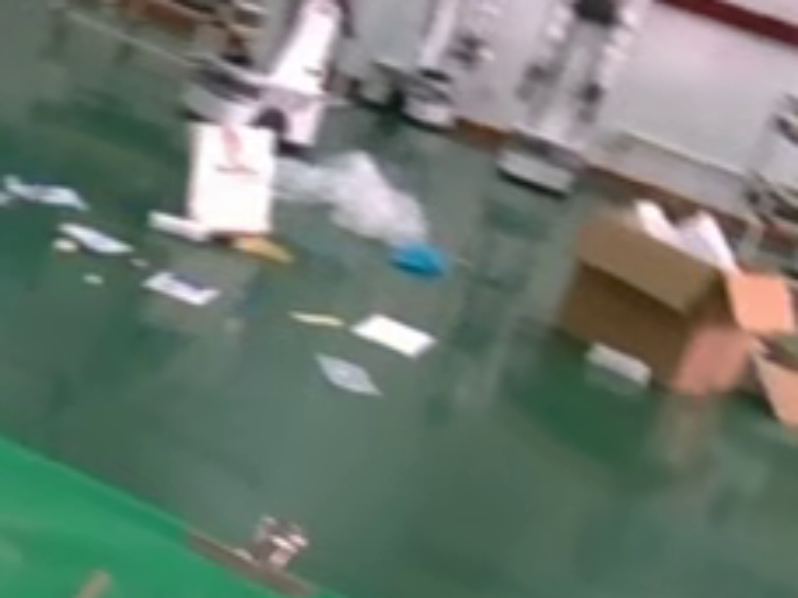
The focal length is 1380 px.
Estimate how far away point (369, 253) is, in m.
4.572
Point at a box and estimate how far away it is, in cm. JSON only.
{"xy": [645, 299], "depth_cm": 402.1}
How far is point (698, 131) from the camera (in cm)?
626.3
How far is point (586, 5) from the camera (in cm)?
627.5
